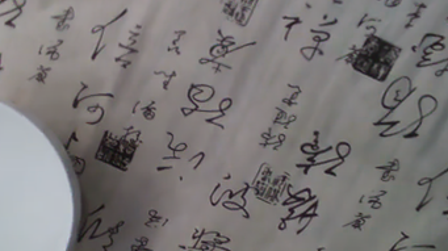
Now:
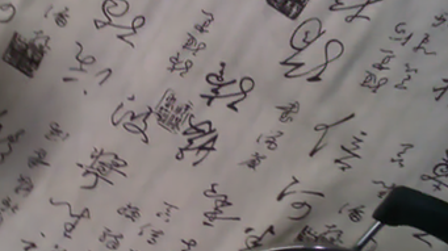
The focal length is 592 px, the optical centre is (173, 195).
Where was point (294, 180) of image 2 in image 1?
[404, 236]
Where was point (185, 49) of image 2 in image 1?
[276, 123]
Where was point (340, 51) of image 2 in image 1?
[434, 105]
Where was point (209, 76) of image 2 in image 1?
[304, 146]
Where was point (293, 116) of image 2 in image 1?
[394, 174]
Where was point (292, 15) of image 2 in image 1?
[380, 76]
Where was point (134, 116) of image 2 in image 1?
[232, 194]
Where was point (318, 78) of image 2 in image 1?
[415, 133]
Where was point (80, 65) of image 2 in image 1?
[173, 152]
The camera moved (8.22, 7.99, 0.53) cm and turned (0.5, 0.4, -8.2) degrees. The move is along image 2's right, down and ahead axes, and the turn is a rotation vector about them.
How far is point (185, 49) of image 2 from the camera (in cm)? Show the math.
In image 1: (276, 123)
Lens distortion: small
Without the rotation = (276, 123) rotated by (-0.5, -0.4, 8.2) degrees = (280, 143)
Parallax in x = 280 − 185 = 95 px
Pixels from centre = 280 − 173 = 107 px
Depth = (focal length × move right − pixels from centre × move ahead) / parallax = (592 × 8.22 − 107 × 0.53) / 95 = (4866.24 − 56.71) / 95 = 4809.53 / 95 = 50.6 cm
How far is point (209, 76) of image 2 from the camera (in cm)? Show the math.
In image 1: (304, 146)
Lens distortion: small
Without the rotation = (304, 146) rotated by (-0.5, -0.4, 8.2) degrees = (305, 170)
Parallax in x = 305 − 209 = 96 px
Pixels from centre = 305 − 173 = 132 px
Depth = (focal length × move right − pixels from centre × move ahead) / parallax = (592 × 8.22 − 132 × 0.53) / 96 = (4866.24 − 69.96) / 96 = 4796.28 / 96 = 50.0 cm
